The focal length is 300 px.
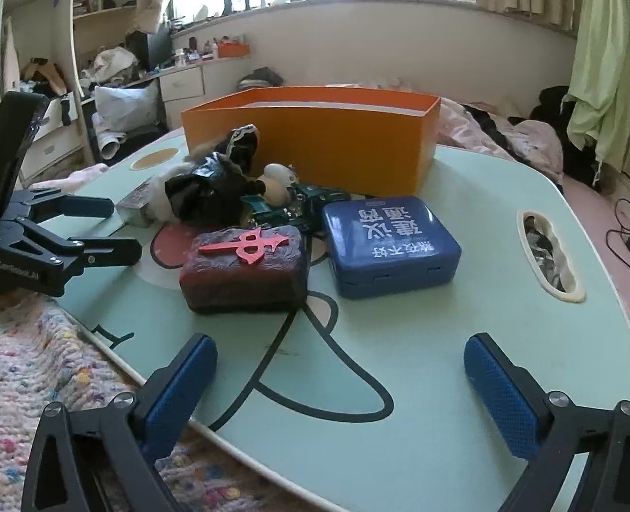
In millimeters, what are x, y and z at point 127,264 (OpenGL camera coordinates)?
(-119, -5, -160)

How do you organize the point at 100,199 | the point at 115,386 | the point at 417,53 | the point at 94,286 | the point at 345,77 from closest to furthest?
the point at 115,386 → the point at 94,286 → the point at 100,199 → the point at 417,53 → the point at 345,77

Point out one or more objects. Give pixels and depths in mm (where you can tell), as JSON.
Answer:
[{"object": "dark red mahjong-tile block", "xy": [244, 267], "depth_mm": 120}, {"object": "blue tin", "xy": [388, 245], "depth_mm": 133}, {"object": "knitted blanket", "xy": [19, 363]}]

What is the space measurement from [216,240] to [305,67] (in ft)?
5.139

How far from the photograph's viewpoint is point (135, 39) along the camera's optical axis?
1.364 metres

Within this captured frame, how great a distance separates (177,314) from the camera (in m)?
0.134

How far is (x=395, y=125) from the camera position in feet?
0.566

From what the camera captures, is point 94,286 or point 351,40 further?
point 351,40

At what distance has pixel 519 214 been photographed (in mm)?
188

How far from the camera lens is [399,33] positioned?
104.8 centimetres

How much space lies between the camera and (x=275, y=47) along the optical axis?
4.364 feet

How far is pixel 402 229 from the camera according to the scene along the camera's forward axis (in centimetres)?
14.3

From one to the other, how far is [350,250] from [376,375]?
0.056 m

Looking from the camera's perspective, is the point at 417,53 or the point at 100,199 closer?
the point at 100,199

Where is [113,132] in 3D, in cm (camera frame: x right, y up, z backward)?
(-115.0, 68.2, -128.0)

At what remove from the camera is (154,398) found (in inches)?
2.64

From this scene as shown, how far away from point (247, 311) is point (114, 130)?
176.3 cm

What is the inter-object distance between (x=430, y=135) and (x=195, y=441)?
0.241m
